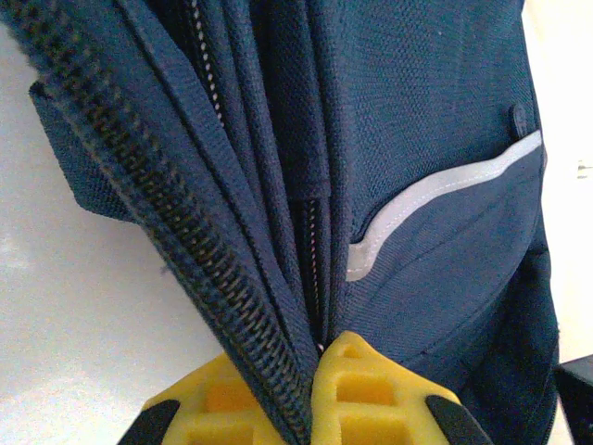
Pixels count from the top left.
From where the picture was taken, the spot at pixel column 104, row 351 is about twelve centimetres away.
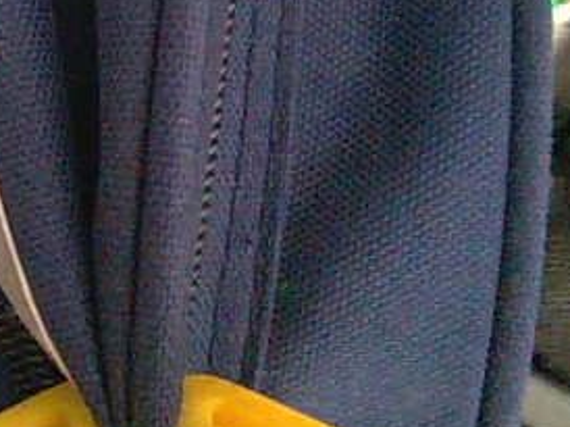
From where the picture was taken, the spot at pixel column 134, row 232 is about eight centimetres away.
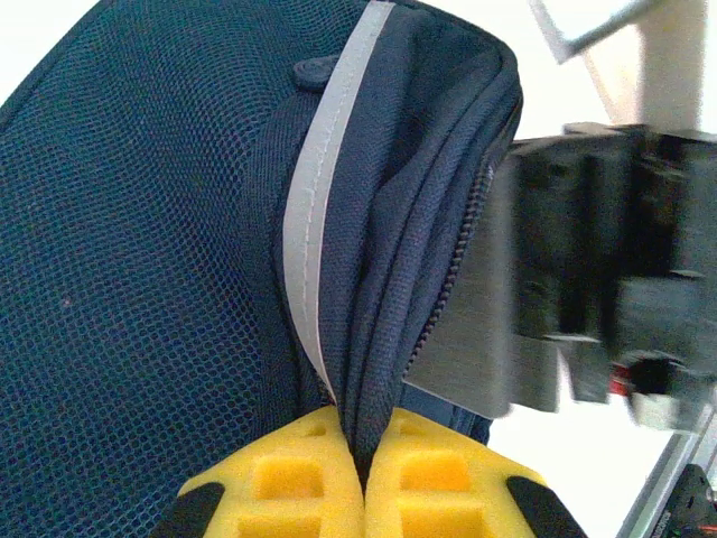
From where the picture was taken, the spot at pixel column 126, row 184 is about fourteen centimetres away.
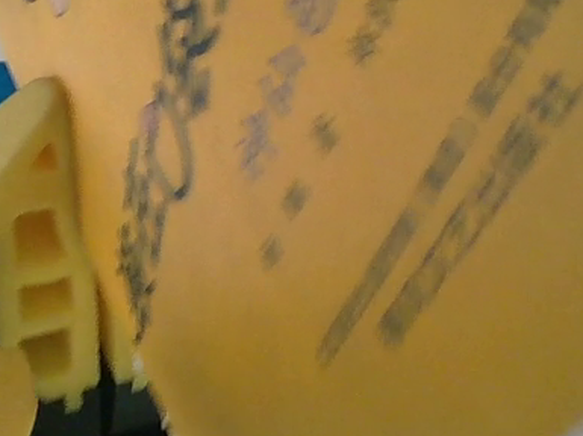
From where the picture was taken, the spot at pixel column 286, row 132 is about six centimetres away.
